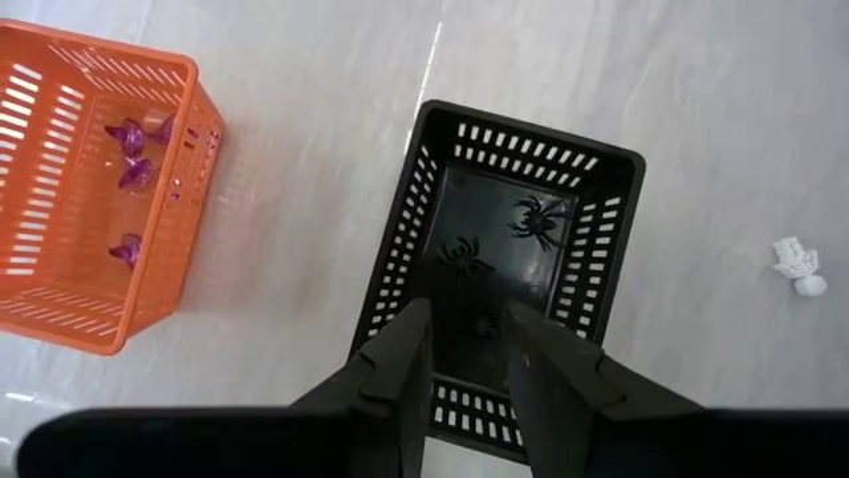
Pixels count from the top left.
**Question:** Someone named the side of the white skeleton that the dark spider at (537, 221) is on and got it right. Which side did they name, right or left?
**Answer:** left

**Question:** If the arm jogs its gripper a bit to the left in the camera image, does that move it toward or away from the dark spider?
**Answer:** away from

